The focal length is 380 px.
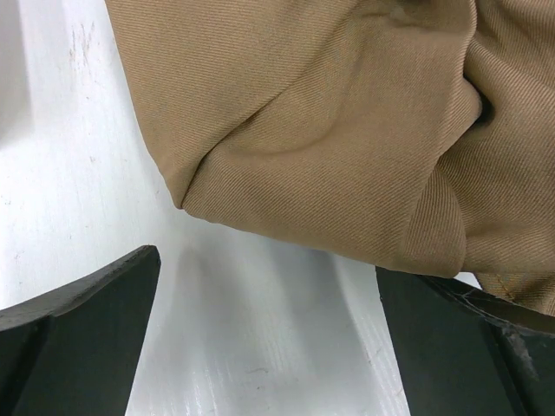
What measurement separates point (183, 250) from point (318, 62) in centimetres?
11.5

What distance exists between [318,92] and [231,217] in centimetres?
4.5

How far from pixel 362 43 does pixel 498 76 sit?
0.04m

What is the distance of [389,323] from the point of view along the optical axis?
5.27 inches

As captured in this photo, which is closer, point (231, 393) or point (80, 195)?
point (231, 393)

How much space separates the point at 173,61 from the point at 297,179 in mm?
50

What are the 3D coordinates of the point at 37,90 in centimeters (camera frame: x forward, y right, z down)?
(20.1, -13.1, -6.4)

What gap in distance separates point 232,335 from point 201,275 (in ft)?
0.10

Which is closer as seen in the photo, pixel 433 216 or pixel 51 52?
pixel 433 216

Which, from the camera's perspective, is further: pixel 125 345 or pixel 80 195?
pixel 80 195

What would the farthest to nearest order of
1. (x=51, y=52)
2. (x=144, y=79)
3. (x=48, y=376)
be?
(x=51, y=52)
(x=144, y=79)
(x=48, y=376)

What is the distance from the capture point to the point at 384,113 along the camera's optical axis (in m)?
0.10

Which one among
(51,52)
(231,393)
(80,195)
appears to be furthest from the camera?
(51,52)

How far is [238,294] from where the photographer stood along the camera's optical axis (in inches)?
7.10

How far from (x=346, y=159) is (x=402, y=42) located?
0.114 feet

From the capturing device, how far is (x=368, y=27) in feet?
0.34

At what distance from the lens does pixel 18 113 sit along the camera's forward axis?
195 mm

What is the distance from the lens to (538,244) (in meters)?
0.09

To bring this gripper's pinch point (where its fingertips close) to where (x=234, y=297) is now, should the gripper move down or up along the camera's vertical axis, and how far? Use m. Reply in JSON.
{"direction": "down", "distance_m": 0.026}

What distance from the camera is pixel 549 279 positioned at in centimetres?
9.9

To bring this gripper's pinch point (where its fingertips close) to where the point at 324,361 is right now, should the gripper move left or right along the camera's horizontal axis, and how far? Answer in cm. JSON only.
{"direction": "right", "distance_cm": 2.7}

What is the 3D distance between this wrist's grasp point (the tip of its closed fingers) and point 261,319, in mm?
46

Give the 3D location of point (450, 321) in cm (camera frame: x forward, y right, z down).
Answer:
(8.9, 4.1, 2.7)

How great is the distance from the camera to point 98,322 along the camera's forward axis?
0.10 metres

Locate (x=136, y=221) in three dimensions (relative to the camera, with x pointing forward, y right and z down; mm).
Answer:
(184, -70, 7)

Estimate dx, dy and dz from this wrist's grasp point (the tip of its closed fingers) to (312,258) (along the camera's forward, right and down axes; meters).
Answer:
(0.044, 0.023, 0.009)

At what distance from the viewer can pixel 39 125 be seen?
0.19 m
